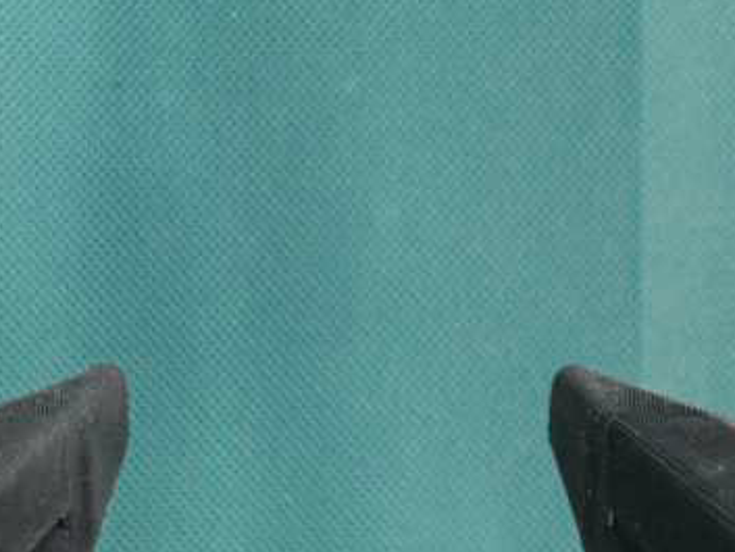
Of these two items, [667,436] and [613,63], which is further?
[613,63]

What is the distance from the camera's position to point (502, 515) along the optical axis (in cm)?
22.5

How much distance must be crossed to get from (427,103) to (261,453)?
0.066 meters

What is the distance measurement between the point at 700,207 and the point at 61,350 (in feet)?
0.367

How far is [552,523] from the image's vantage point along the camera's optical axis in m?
0.226

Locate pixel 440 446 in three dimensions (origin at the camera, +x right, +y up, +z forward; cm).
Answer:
(1.2, -2.9, 22.4)

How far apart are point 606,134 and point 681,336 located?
0.037 meters

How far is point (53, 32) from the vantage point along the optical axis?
0.222m

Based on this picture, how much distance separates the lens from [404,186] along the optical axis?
0.227m

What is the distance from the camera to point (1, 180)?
0.717ft

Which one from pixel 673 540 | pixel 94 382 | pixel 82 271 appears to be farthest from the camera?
pixel 82 271

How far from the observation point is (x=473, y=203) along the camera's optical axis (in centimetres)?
22.9

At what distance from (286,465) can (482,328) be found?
4.1 centimetres

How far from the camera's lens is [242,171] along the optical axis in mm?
224

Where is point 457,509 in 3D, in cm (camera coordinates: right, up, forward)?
(1.5, -3.9, 22.4)

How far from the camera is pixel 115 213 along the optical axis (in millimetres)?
221

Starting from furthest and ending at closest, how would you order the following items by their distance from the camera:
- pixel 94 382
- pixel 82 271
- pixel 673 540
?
pixel 82 271, pixel 94 382, pixel 673 540

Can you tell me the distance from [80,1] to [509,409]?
0.328 feet

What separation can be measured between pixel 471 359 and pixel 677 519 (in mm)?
115

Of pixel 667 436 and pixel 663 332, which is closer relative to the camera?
pixel 667 436

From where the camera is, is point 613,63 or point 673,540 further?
point 613,63

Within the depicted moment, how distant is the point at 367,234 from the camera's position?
0.226 meters

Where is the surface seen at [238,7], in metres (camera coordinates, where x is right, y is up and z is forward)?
(-0.022, 0.046, 0.227)
